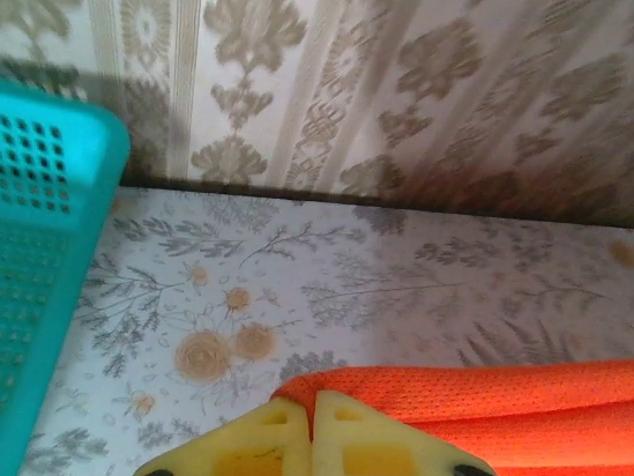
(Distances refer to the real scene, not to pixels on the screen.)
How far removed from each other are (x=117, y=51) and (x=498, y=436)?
1.060ft

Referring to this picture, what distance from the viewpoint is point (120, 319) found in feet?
1.089

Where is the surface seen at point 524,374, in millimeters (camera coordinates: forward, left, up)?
(109, -51, -33)

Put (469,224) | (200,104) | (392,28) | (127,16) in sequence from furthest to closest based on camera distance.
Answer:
1. (469,224)
2. (200,104)
3. (392,28)
4. (127,16)

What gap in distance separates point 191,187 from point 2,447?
28.1 centimetres

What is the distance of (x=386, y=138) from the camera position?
1.345 feet

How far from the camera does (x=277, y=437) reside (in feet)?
0.236

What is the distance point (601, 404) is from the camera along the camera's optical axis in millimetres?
116

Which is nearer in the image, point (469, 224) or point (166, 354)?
point (166, 354)

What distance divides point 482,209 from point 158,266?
36.1cm

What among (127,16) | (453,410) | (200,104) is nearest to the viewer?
(453,410)

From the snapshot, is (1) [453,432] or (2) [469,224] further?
(2) [469,224]

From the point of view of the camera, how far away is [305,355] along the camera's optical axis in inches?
14.11

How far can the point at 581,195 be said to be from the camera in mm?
524

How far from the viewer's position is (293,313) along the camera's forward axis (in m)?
0.376

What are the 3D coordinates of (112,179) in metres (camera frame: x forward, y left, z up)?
(0.277, 0.128, 0.036)

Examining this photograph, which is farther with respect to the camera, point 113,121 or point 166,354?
point 166,354

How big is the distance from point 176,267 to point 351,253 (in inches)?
6.33

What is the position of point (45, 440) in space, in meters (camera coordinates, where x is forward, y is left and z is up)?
(0.276, 0.174, -0.130)

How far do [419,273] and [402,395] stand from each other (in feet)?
1.145

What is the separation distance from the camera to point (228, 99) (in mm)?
354

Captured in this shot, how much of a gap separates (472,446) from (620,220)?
59.3cm

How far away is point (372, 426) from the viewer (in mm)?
75
